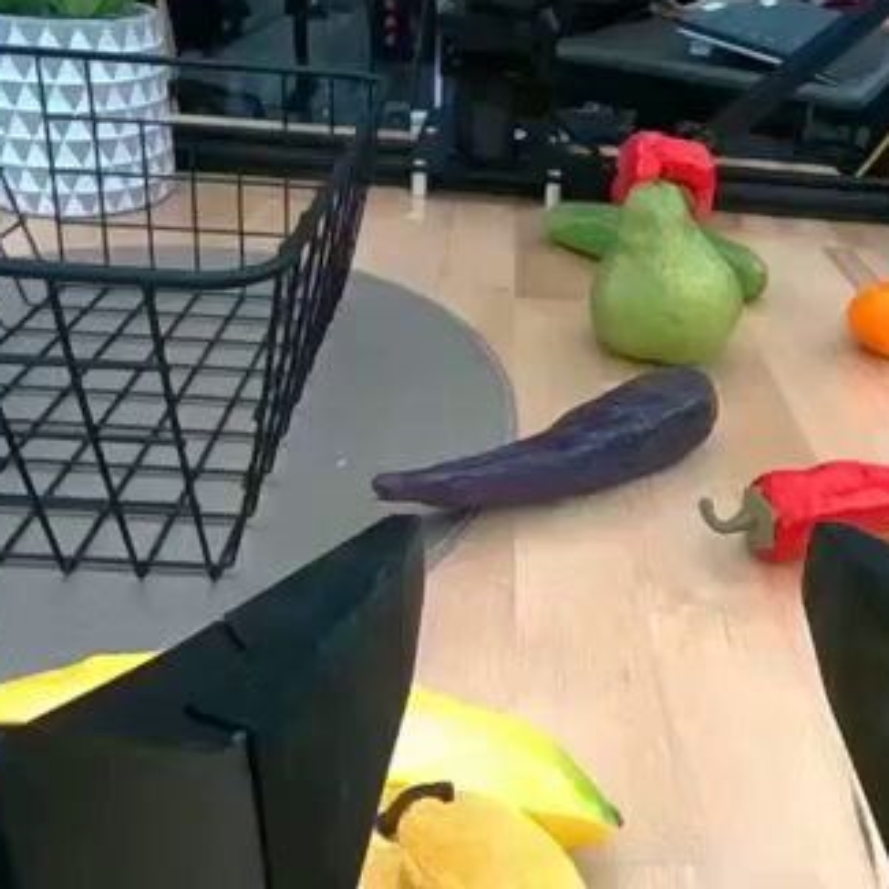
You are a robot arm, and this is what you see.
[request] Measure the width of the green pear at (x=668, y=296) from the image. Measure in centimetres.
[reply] Approximately 8 centimetres
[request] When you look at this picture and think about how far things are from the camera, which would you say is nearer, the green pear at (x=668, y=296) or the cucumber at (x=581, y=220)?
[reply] The green pear
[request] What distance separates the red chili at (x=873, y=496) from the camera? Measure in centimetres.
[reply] Approximately 36 centimetres
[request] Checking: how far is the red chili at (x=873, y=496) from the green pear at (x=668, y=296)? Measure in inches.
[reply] Approximately 6 inches
